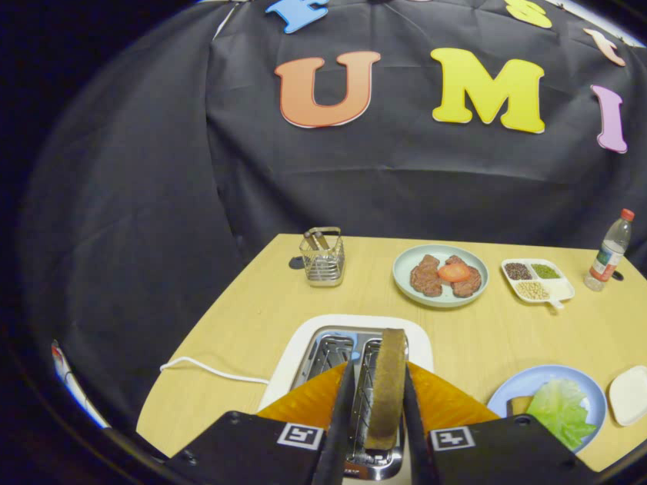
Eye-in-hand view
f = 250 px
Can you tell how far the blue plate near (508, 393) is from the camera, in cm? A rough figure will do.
20 cm
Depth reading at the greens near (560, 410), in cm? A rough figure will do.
12 cm
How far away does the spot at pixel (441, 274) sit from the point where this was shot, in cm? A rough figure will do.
46 cm
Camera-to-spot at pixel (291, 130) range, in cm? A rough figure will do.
69 cm
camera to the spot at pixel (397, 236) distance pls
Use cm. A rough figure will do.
77 cm
